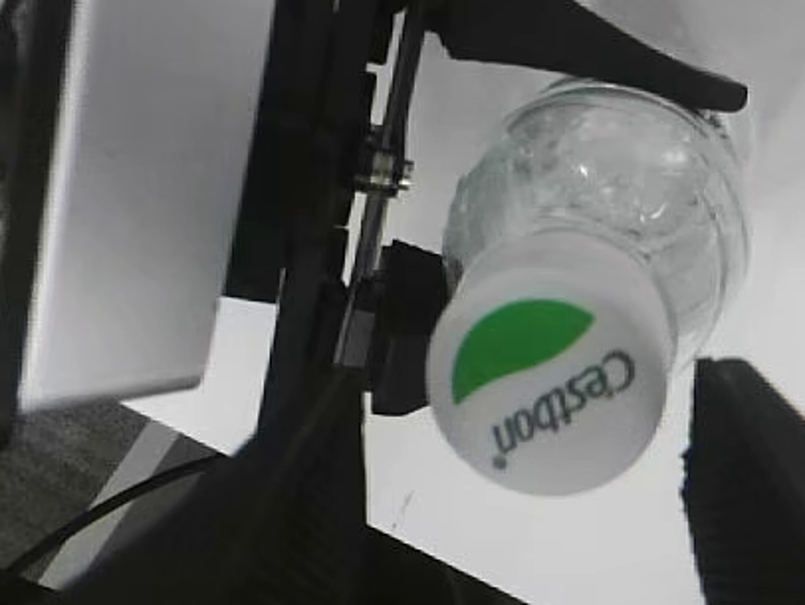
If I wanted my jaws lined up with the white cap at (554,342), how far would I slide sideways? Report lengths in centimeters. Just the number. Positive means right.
+0.3
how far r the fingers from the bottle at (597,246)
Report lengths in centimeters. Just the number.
2.6
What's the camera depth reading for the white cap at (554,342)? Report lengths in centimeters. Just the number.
11.9
